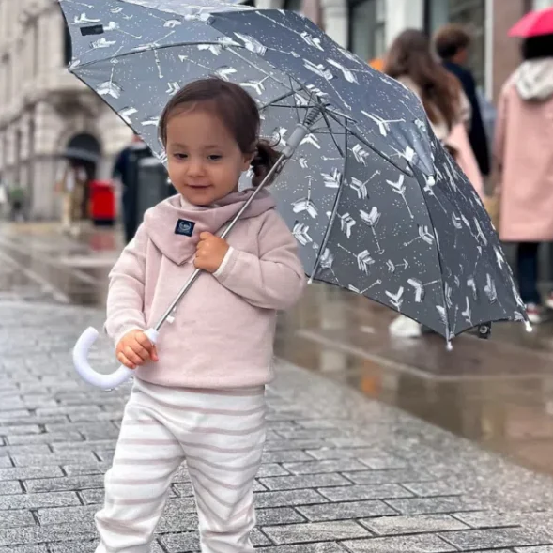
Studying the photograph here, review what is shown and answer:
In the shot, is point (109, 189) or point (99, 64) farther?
point (109, 189)

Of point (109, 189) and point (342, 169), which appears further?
point (109, 189)

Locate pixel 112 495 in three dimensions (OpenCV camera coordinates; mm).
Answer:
(-355, 473, 2422)

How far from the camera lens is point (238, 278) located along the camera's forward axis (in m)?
2.41

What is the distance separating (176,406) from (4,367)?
368 cm

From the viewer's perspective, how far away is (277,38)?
2.45 meters

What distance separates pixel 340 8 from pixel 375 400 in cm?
1149

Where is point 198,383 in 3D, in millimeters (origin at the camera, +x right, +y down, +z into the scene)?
(-167, 229, 2400)

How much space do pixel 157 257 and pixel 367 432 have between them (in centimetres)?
231

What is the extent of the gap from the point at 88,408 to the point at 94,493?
4.45ft

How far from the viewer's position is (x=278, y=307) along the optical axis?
2.48 meters

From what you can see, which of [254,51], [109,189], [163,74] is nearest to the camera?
[254,51]

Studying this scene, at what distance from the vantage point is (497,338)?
23.9 feet

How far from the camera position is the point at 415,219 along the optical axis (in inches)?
104

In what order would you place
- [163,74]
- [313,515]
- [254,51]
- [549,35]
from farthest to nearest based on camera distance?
[549,35], [313,515], [163,74], [254,51]

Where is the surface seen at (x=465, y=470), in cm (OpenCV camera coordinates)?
(68, 70, 405)

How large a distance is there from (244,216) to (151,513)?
68 cm

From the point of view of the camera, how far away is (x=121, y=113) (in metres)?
2.91

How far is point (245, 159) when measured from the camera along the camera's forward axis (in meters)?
2.48

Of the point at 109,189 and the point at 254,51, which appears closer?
the point at 254,51

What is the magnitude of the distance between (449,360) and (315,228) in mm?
3789

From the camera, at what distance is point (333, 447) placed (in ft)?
14.3

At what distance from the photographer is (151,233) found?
249cm
